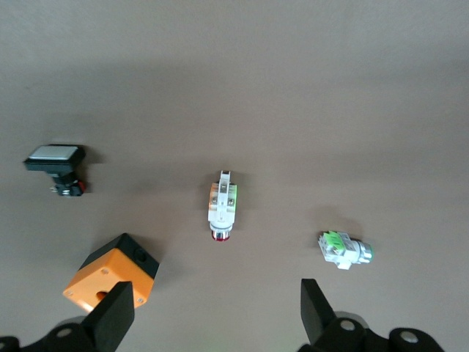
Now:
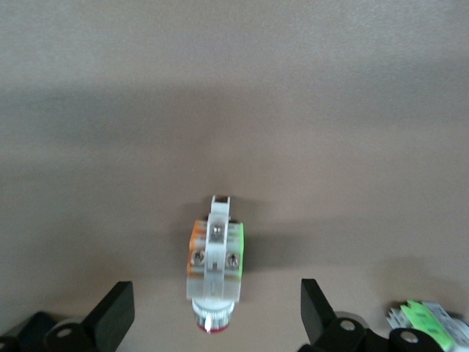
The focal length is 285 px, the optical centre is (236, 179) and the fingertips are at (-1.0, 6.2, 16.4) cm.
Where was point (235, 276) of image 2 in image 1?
[232, 209]
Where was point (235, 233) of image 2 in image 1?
[232, 189]
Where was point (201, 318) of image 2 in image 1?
[214, 233]
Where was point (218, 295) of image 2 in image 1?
[224, 219]
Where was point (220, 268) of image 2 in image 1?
[224, 205]
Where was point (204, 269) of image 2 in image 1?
[217, 205]
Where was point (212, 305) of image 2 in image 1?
[220, 225]
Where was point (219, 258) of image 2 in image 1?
[224, 200]
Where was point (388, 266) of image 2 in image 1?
[318, 211]
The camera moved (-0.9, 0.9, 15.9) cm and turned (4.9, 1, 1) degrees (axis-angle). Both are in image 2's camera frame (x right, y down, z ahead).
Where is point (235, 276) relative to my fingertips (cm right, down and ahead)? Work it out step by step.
In image 1: (232, 209)
Lens distortion: small
With the camera's turn undone = (232, 209) rotated by (-4.9, -1, -1) degrees = (228, 234)
Disparity in y = 234 - 276 = -42 px
Pixels from centre = 234 - 179 = 55 px
Depth = (focal length × move down - pixels from centre × move ahead) / disparity = (285 × 0.9 - 55 × 15.9) / (-42) = (256.5 - 874.5) / (-42) = -618 / (-42) = 14.7 cm
Right of the camera = (x - centre x) × depth / focal length = (235 - 236) × 14.7 / 285 = -0.1 cm
Down from the camera = (y - centre y) × depth / focal length = (276 - 179) × 14.7 / 285 = 5.0 cm
From the fingertips = (right, down, depth) - fingertips = (-0.1, 5.0, 14.7) - (-1.0, 6.2, 16.4) = (0.9, -1.2, -1.7) cm
Is that point where the fingertips would close? maybe
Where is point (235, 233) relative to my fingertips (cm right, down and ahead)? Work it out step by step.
In image 1: (232, 189)
Lens distortion: small
With the camera's turn undone = (232, 189) rotated by (-4.9, -1, -1) degrees = (227, 214)
Disparity in y = 214 - 233 = -19 px
Pixels from centre = 214 - 179 = 35 px
Depth = (focal length × move down - pixels from centre × move ahead) / disparity = (285 × 0.9 - 35 × 15.9) / (-19) = (256.5 - 556.5) / (-19) = -300 / (-19) = 15.8 cm
Right of the camera = (x - centre x) × depth / focal length = (235 - 236) × 15.8 / 285 = -0.1 cm
Down from the camera = (y - centre y) × depth / focal length = (233 - 179) × 15.8 / 285 = 3.0 cm
From the fingertips = (right, down, depth) - fingertips = (-0.1, 3.0, 15.8) - (-1.0, 6.2, 16.4) = (0.9, -3.2, -0.6) cm
Is that point where the fingertips would close? no
